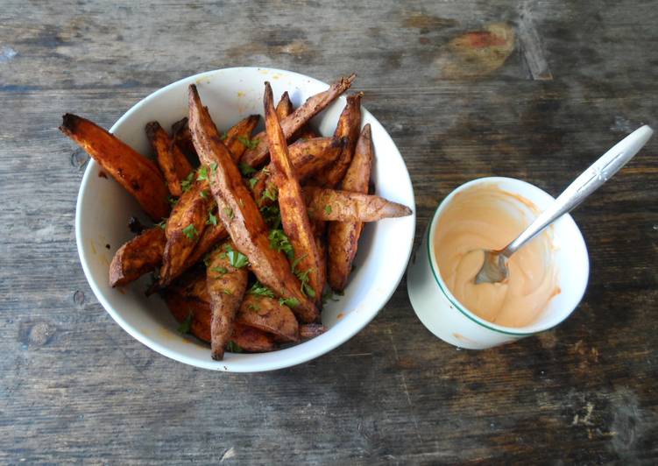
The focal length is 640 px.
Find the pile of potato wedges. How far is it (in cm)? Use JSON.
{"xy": [246, 216], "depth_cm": 31.7}
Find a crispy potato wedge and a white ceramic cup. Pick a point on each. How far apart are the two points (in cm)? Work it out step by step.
Crispy potato wedge: pixel (244, 213), depth ≈ 31.7 cm
White ceramic cup: pixel (466, 321), depth ≈ 33.8 cm
Difference across the image ≈ 12.8 cm
Depth difference = 33.8 - 31.7 = 2.1 cm
Straight-line distance = √(difference across the image² + depth difference²) = √(12.8² + 2.1²) = 13.0 cm
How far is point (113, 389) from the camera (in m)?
0.370
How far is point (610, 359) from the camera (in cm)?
39.6
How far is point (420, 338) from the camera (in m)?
0.389
